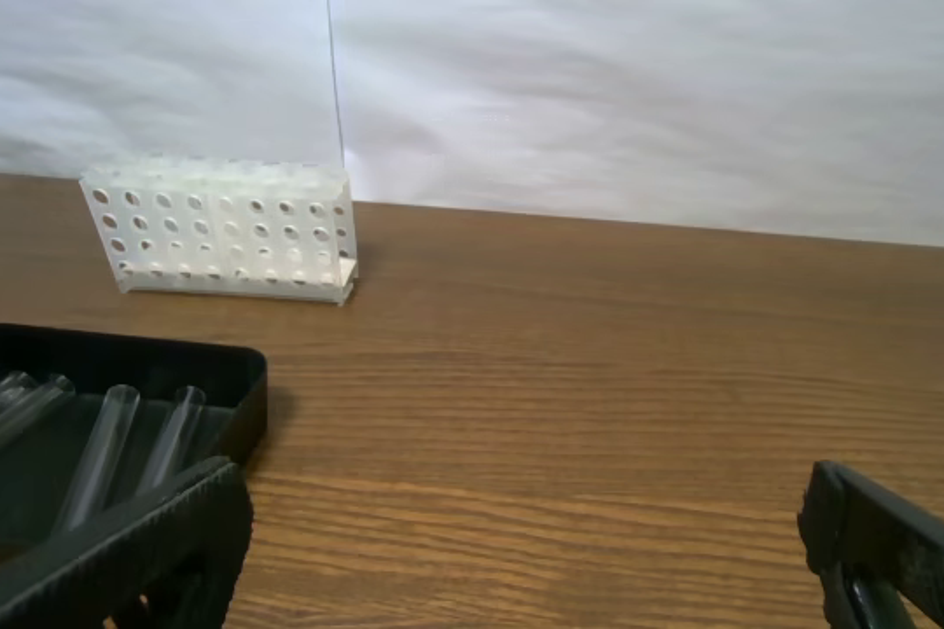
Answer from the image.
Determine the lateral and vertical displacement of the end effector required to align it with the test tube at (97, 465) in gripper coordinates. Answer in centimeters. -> Left: 23 cm / down: 14 cm
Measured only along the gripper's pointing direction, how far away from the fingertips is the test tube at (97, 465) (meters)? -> 0.15 m
